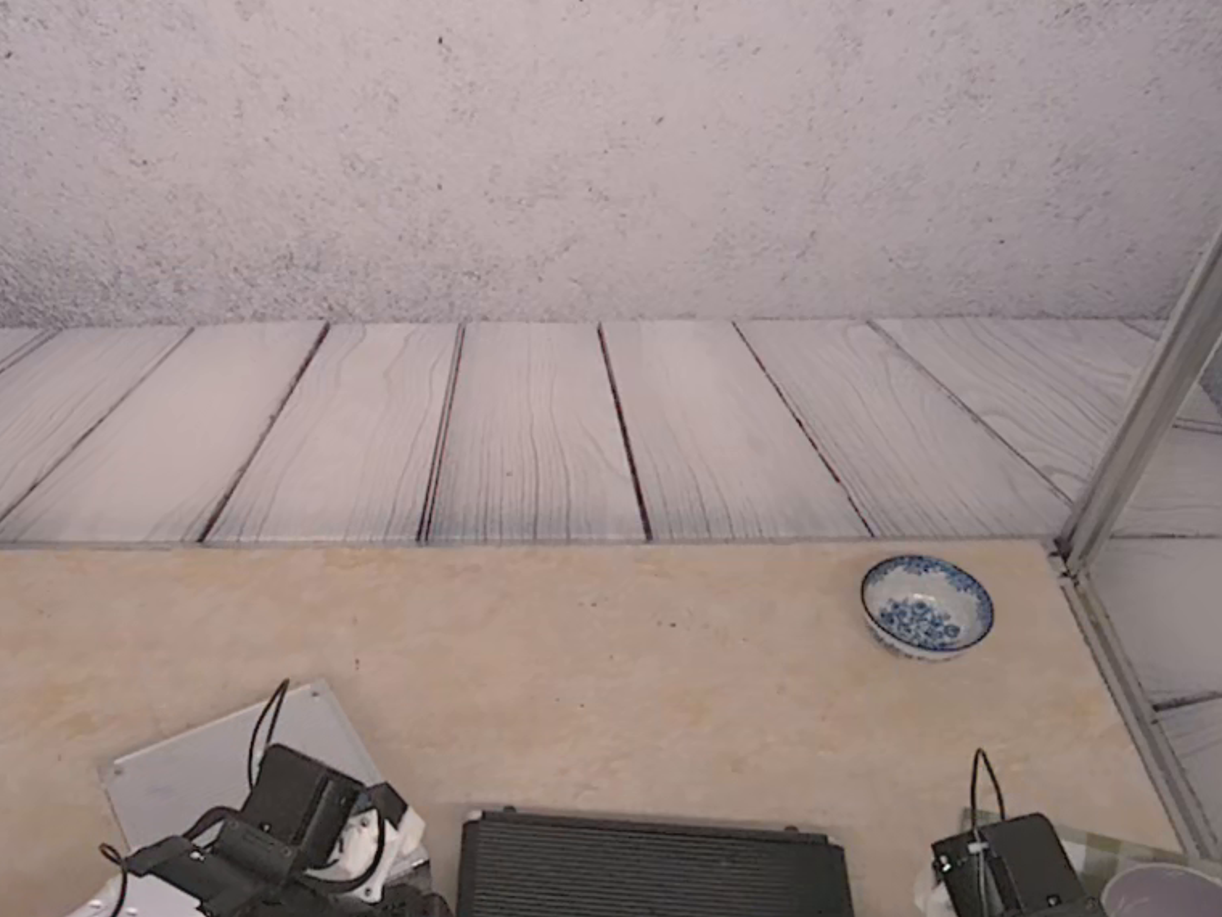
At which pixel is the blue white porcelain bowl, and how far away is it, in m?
(931, 610), 1.157 m
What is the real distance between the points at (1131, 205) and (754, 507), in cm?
41.1
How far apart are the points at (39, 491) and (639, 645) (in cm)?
61.8
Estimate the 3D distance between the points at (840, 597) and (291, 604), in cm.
53.6
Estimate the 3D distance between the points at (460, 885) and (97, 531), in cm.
58.1
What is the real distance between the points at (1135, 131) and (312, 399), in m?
0.708
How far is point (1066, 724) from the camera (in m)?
1.092
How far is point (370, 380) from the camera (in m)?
1.122
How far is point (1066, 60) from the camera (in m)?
0.905
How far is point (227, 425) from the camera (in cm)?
115.4
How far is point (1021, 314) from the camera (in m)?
1.070
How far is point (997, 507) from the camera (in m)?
1.241
